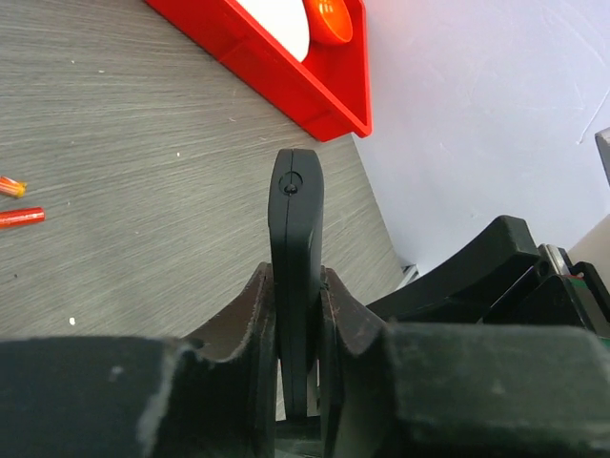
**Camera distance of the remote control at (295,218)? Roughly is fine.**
9cm

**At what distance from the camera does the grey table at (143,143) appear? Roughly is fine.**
33cm

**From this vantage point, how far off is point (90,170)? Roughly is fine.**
29cm

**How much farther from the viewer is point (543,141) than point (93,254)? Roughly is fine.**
29cm

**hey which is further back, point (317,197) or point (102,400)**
point (317,197)

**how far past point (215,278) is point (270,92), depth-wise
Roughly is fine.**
11cm

